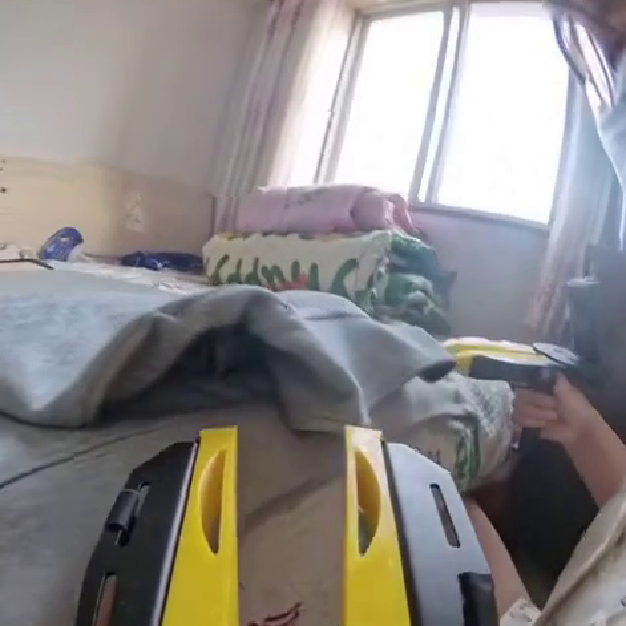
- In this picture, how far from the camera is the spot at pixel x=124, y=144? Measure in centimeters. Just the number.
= 291.6
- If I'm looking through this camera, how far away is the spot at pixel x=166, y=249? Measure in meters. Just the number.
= 3.301
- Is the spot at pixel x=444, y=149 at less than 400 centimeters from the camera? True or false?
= True.
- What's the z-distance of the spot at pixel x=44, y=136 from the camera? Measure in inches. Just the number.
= 94.7
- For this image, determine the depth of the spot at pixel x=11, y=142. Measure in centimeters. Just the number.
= 221.1
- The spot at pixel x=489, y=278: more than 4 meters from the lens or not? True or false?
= False.
